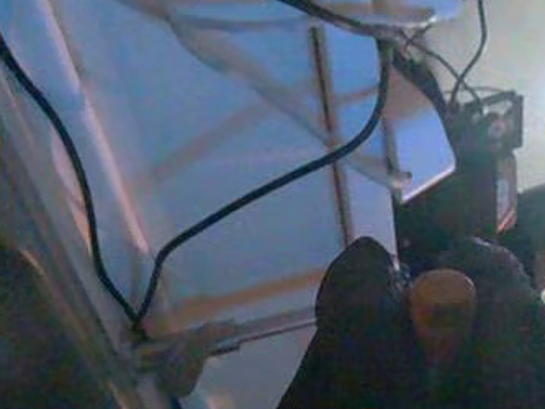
Question: Tell me the distance from the viewpoint to the point at x=66, y=130.
Answer: 46.7 cm.

Question: Which one is more distant from the lens: the point at x=373, y=403 or the point at x=171, y=269?
Answer: The point at x=171, y=269.

Question: Estimate depth: the point at x=529, y=318.
Answer: 7.1 cm.

Question: The point at x=344, y=110 to the point at x=385, y=31, how far?
Answer: 6.5 cm.

Question: please estimate depth for the point at x=385, y=31
Answer: 43.6 cm.

Question: please estimate depth for the point at x=344, y=110
Answer: 47.5 cm.

Question: what's the real distance the point at x=324, y=121 to the point at x=529, y=318
Answer: 41.7 cm.

